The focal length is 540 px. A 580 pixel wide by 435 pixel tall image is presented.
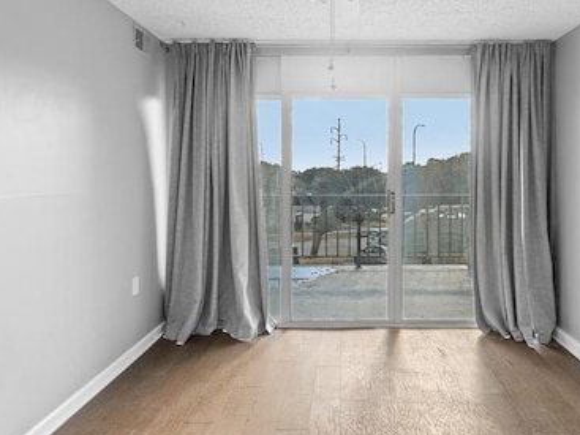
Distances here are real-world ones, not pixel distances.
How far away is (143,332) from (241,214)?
1.07 m

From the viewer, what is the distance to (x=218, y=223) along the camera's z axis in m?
4.24

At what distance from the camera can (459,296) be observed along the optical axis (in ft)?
14.1

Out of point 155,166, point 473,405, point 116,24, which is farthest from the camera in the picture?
point 155,166

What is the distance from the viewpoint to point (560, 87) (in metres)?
3.81

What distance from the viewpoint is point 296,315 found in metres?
4.48

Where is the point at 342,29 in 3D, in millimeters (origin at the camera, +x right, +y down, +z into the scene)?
(370, -1323, 3737)

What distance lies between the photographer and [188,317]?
4.22 m

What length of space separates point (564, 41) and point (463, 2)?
1.14 m

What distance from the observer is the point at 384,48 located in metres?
4.17

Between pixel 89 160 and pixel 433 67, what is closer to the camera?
pixel 89 160

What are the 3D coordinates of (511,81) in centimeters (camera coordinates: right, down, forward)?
(169, -104, 393)

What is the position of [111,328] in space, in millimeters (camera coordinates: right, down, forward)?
(-1067, 665, 3535)

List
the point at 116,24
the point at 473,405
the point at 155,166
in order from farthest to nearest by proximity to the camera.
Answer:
the point at 155,166
the point at 116,24
the point at 473,405

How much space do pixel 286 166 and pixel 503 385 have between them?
227cm

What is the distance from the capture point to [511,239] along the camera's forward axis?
398 cm

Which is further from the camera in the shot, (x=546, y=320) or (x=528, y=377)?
(x=546, y=320)

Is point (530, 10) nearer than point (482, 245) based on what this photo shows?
Yes

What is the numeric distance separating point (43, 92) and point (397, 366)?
2.54 m

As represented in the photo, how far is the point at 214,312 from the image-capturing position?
429cm

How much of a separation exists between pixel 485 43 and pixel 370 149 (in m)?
1.21

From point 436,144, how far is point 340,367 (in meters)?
1.90

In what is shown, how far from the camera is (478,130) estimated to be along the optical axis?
13.1 ft
